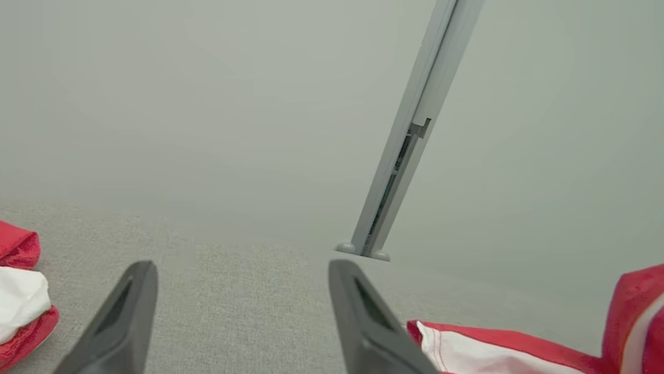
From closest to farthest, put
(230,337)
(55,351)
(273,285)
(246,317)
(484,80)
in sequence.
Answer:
(55,351) < (230,337) < (246,317) < (273,285) < (484,80)

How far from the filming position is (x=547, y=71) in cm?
82.1

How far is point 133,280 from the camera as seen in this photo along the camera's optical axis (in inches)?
3.34

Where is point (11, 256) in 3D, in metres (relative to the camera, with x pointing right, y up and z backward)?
(-0.232, -0.048, -0.275)

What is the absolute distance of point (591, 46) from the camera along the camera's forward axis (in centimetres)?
81.7

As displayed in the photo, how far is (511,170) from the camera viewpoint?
34.43 inches

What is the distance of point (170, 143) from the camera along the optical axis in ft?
2.523

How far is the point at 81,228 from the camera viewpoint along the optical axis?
15.09 inches

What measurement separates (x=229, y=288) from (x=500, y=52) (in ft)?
2.126

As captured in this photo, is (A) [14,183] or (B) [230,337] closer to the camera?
(B) [230,337]

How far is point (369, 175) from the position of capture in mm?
844

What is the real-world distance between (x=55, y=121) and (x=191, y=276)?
1.861 ft

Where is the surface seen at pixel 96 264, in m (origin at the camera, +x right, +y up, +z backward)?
(-0.196, -0.063, -0.330)

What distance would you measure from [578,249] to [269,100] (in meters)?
0.689

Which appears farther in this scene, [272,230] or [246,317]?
[272,230]

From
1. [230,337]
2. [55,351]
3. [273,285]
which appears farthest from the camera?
[273,285]

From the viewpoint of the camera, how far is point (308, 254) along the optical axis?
0.474m

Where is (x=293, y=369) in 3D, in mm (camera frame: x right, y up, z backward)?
(-25, -122, -279)

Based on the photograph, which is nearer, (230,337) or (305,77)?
(230,337)

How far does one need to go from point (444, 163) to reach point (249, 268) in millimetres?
543

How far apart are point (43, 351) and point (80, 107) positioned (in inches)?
24.29

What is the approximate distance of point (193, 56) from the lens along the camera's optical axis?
73.1cm

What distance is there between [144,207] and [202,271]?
488 mm
